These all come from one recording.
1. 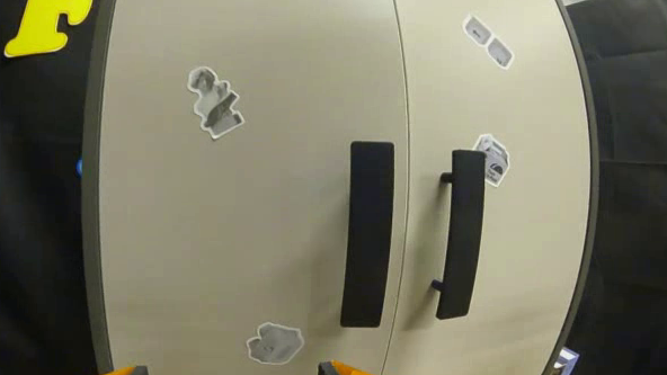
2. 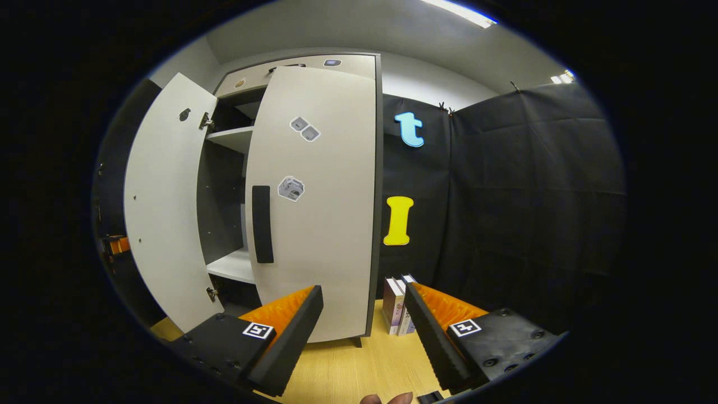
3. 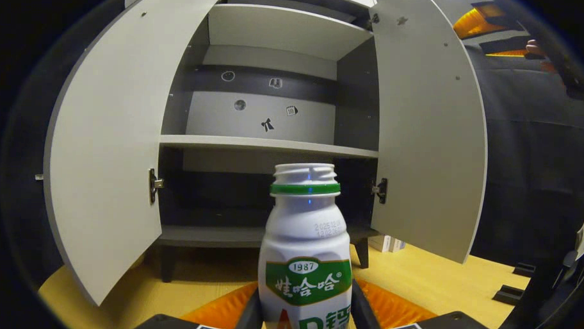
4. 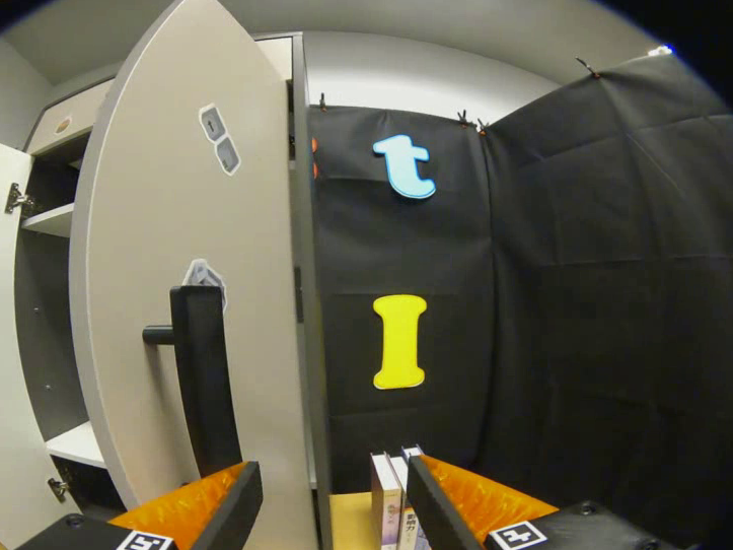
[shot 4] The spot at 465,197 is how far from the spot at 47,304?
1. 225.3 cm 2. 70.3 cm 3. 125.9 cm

3.

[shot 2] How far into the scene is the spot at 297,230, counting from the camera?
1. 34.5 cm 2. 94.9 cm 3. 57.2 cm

1.

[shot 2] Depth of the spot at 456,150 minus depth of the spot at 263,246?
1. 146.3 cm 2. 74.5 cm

2.

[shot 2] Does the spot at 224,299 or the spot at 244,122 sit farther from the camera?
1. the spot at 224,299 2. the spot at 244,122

2.

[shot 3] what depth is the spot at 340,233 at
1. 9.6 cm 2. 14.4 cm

1.

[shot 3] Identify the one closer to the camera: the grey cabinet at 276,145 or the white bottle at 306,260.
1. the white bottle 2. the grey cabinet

1.

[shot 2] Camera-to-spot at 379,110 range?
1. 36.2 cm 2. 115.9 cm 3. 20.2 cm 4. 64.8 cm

1.

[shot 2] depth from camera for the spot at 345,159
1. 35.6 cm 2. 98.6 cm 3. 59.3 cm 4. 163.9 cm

1.

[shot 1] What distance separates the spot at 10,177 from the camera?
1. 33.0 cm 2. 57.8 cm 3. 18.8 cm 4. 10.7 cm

2.

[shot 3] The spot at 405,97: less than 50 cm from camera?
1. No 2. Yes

2.

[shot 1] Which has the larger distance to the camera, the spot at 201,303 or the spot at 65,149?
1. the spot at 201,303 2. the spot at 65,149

2.

